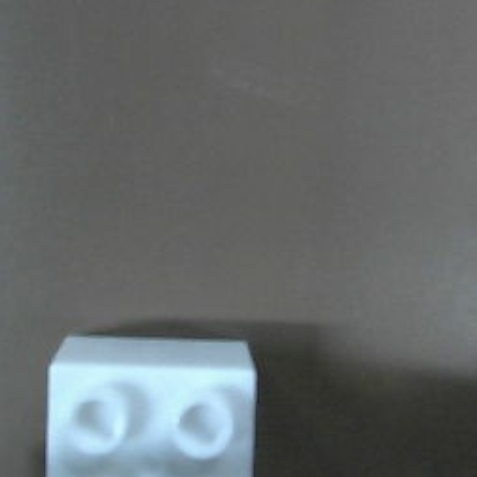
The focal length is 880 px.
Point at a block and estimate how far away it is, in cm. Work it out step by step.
Position in the image: (152, 417)
Edges: (49, 449), (253, 456)
Size in pixels = sqrt((253 - 49)**2 + (456 - 449)**2) = 204 px
Real size ~ 3.3 cm
Depth = focal length * real size / size in pixels = 880 * 3.3 / 204 = 14.2 cm
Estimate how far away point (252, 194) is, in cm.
15.7
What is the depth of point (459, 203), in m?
0.157
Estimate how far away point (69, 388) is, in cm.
14.1
